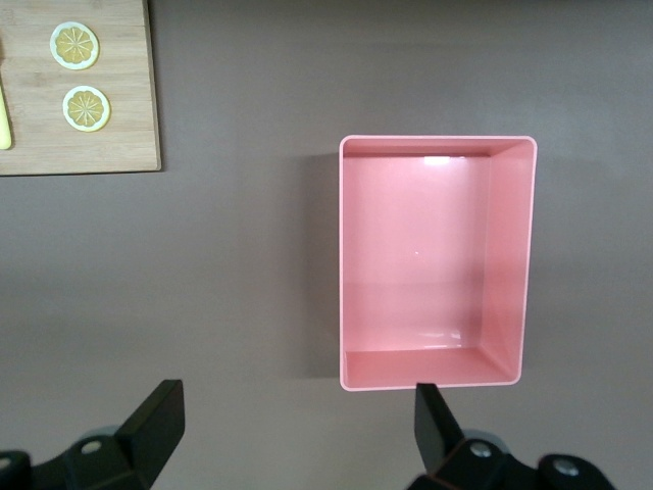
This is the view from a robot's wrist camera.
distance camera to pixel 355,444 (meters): 0.628
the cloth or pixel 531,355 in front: No cloth in this image
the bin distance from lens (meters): 0.537
